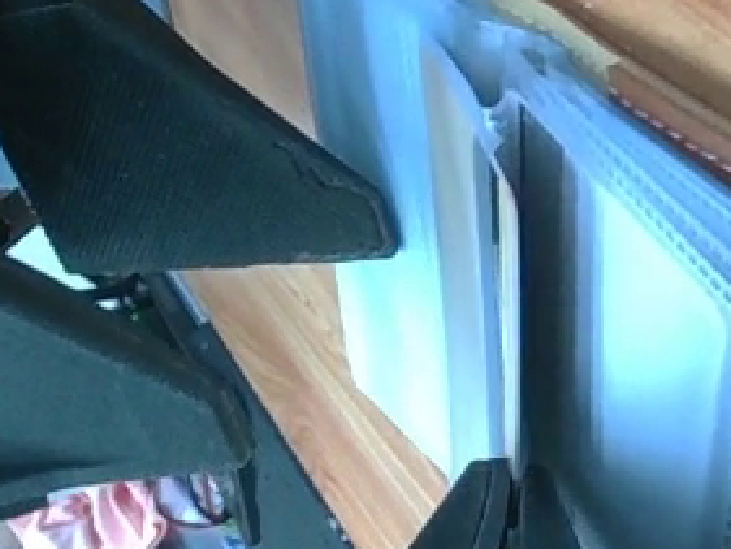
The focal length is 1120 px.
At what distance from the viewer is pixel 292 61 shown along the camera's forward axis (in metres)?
0.253

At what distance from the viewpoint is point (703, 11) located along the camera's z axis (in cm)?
11.2

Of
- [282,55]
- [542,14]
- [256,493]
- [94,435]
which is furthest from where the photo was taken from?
[256,493]

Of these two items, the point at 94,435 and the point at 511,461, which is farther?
the point at 94,435

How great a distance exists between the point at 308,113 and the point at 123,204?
0.054 metres

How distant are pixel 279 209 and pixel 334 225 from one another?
1.1 centimetres

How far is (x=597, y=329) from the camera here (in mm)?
123

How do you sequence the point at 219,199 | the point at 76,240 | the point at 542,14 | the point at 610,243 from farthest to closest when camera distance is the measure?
the point at 76,240 → the point at 219,199 → the point at 542,14 → the point at 610,243

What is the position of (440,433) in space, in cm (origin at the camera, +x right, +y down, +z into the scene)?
(1.4, 2.8, 19.6)

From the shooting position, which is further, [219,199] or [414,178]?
[219,199]

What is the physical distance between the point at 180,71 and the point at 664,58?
97 millimetres

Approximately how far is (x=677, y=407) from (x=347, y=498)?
8.70 inches

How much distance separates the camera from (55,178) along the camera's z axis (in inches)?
8.58

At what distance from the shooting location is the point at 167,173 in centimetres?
20.6

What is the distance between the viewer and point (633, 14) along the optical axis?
0.125 meters

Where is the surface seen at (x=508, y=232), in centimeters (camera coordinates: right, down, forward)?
(1.8, -0.5, 13.4)

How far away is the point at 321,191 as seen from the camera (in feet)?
0.636

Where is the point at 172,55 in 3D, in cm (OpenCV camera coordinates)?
(-3.1, -3.6, 19.5)

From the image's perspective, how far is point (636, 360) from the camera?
0.116m

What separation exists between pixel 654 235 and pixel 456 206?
0.052 meters

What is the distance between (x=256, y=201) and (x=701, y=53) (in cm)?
10.2

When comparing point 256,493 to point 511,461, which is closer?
point 511,461

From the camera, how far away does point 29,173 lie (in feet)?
0.723
